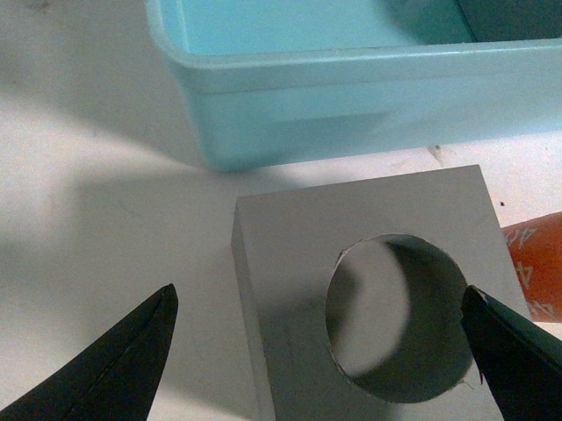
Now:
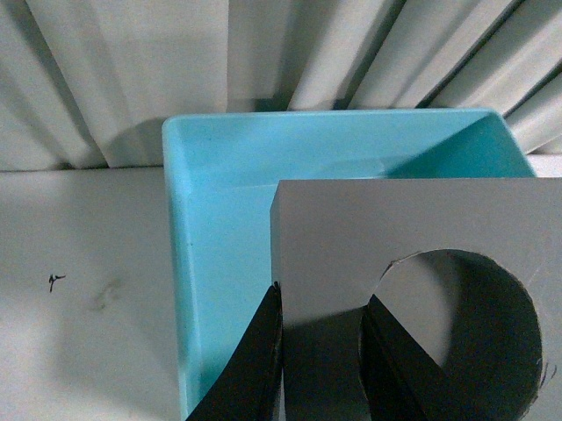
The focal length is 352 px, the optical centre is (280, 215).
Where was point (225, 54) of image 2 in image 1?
out of view
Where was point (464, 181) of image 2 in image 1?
moved
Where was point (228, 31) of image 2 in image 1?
out of view
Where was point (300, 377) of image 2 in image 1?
moved
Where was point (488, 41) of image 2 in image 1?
out of view
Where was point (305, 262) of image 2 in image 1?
moved
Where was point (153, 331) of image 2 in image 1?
[126, 41]
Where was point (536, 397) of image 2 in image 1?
moved
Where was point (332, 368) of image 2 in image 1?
moved
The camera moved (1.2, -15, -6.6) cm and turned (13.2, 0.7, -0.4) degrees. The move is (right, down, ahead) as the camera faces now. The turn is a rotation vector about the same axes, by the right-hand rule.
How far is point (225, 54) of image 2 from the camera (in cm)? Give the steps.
Same point in image 1: out of view, so can't triangulate
Estimated depth ≈ 24.1 cm
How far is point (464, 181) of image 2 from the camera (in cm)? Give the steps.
Same point in image 1: it moved, so can't triangulate
Estimated depth ≈ 9.6 cm
